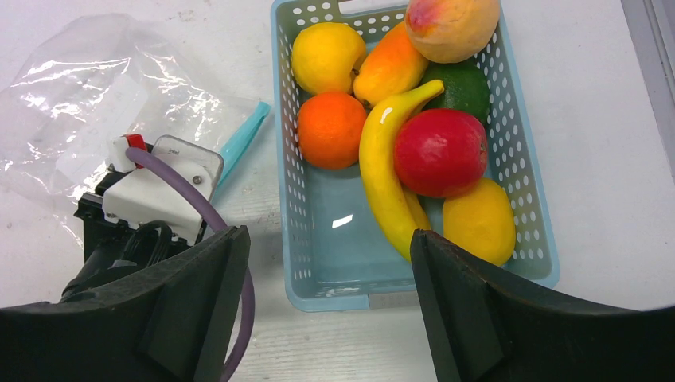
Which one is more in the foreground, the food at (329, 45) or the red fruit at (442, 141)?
The red fruit is closer to the camera.
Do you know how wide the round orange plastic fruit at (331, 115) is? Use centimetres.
Just about 6.0 cm.
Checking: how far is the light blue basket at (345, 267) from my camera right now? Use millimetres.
Close to 355 mm.
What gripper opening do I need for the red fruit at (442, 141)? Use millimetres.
I'd estimate 73 mm.
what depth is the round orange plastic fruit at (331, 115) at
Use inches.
About 12.3 in.
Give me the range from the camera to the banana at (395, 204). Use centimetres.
I'd estimate 29.4 cm.
